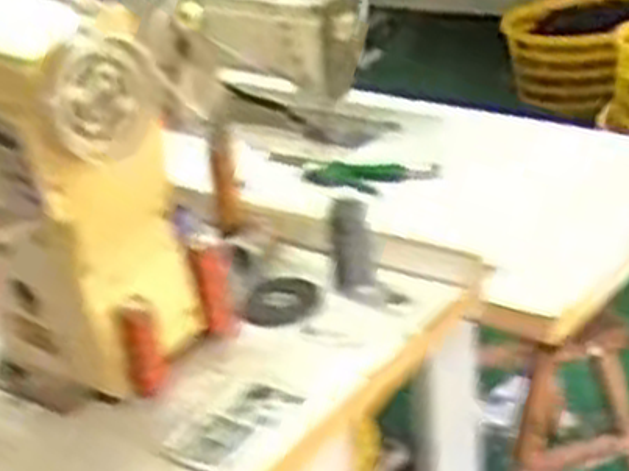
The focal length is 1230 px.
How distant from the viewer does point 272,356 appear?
1.26m

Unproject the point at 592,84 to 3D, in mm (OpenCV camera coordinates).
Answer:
(631, -342, 2829)

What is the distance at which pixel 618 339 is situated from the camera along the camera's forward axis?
5.571 ft

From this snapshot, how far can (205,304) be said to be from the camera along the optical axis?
1.29 meters

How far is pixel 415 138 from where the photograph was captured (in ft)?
5.89

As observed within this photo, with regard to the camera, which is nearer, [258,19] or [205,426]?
[205,426]

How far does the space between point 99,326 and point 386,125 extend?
2.500 feet

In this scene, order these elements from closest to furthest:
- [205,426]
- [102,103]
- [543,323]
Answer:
[102,103], [205,426], [543,323]

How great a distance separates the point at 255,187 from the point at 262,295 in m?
0.26

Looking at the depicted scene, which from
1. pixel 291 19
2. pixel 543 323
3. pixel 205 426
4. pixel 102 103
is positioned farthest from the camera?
pixel 291 19

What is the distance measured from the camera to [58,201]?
1086 mm

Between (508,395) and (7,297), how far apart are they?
3.580 ft

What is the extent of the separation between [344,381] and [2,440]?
338mm

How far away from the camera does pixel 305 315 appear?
1336mm

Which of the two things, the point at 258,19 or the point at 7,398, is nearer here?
the point at 7,398

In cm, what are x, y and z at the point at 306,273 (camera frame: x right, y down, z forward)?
(-0.9, 4.3, 138.9)

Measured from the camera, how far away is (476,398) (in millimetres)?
2070

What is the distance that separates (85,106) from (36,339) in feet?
0.98

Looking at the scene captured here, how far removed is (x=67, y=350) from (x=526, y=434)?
34.42 inches

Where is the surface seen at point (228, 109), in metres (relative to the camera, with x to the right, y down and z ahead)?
(-0.143, -0.209, 2.050)

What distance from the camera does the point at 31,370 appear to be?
128.0 centimetres

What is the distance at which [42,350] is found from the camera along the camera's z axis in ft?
4.11

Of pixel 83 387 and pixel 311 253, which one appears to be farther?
pixel 311 253
